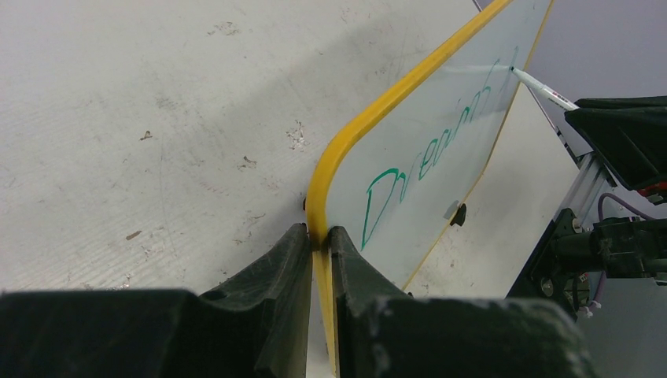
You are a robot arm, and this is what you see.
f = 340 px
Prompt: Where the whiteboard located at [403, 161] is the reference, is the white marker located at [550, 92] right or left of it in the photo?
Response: Right

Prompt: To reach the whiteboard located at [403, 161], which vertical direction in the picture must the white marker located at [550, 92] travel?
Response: Down

